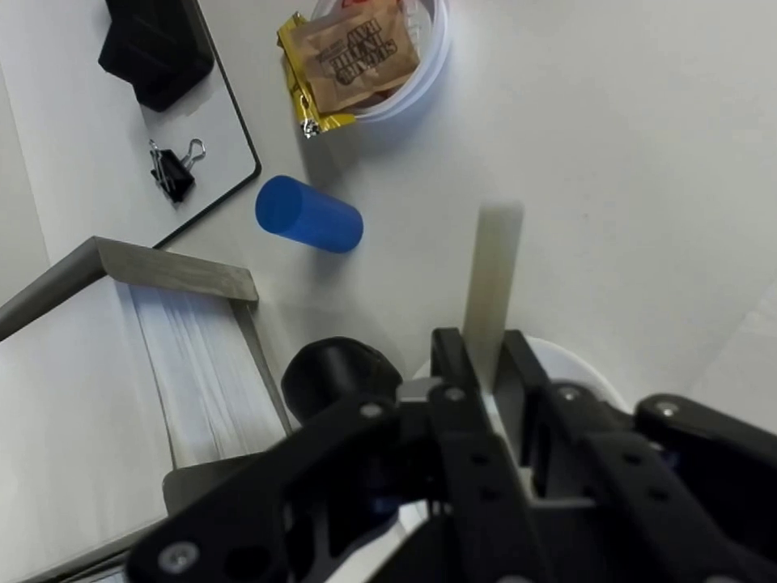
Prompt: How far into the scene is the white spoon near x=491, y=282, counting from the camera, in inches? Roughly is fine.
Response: 6in.

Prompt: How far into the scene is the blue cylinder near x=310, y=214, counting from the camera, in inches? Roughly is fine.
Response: 12in.

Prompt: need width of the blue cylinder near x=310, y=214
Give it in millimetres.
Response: 29mm.

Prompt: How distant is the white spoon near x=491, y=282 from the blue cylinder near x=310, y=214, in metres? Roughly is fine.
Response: 0.16m.

